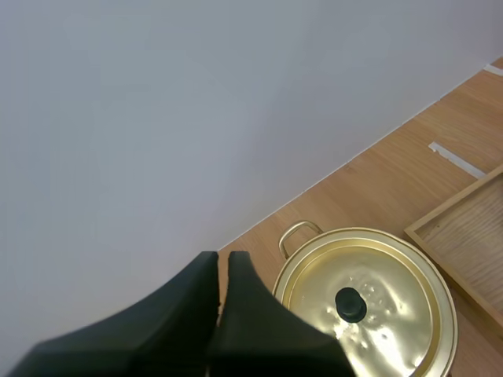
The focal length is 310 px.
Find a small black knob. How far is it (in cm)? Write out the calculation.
Pixel: (350, 304)
Opposite edges: (339, 290), (361, 320)
Apparent size = sqrt((361 - 339)^2 + (320 - 290)^2) = 37 px
True size: about 3.5 cm
Distance = focal length * true size / apparent size = 310 * 3.5 / 37 = 29.3 cm
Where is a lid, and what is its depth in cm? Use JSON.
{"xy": [357, 283], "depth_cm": 30.5}
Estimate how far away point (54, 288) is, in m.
0.387
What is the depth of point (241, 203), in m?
0.442
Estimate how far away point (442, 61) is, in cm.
43.6
